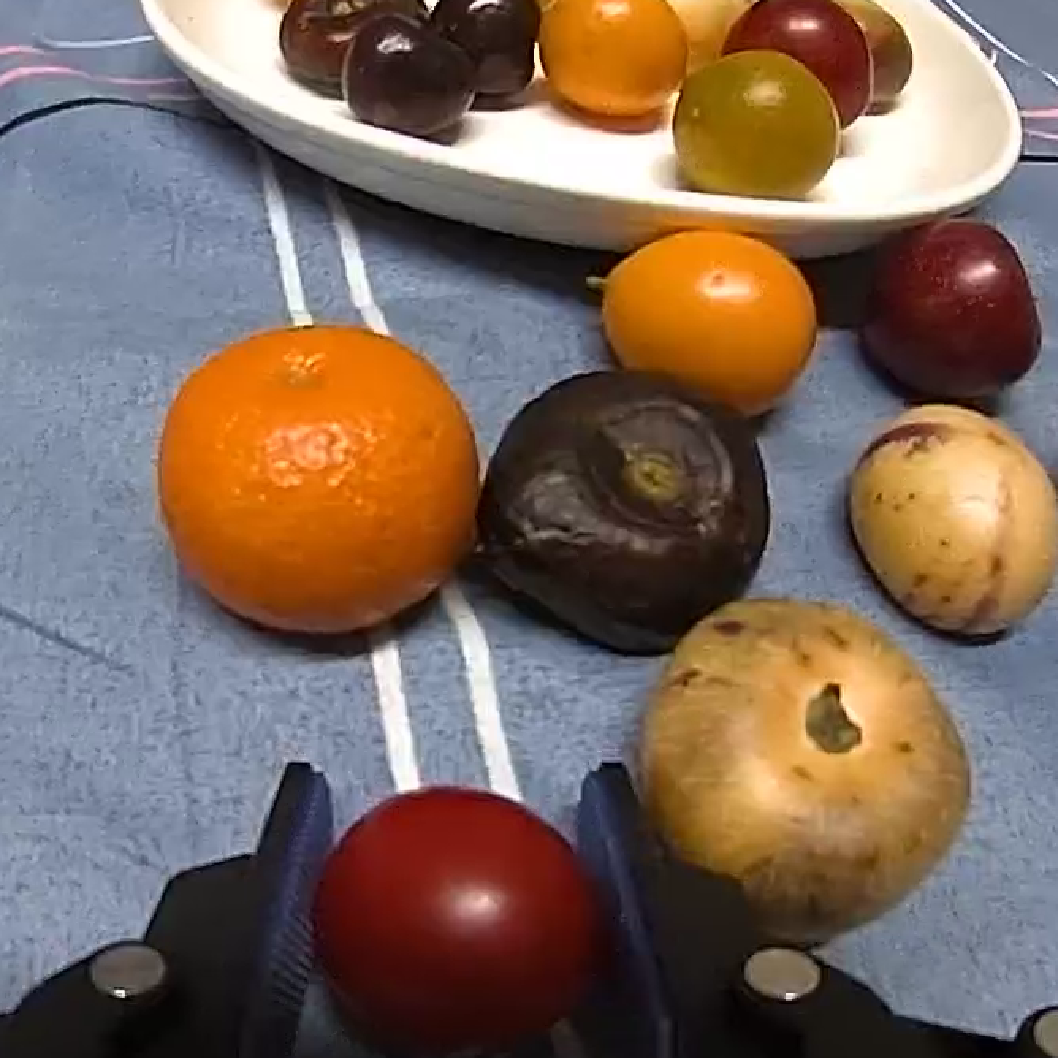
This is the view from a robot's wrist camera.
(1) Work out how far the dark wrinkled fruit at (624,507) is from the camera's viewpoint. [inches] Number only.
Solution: 5.5
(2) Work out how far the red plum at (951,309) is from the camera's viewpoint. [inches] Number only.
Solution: 6.8
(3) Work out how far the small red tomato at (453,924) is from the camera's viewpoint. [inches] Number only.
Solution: 3.8
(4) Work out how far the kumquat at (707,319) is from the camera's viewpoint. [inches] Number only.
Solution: 6.4
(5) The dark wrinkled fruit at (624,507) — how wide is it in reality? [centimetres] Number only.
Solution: 4.4
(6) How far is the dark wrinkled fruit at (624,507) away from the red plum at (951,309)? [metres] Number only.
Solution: 0.092
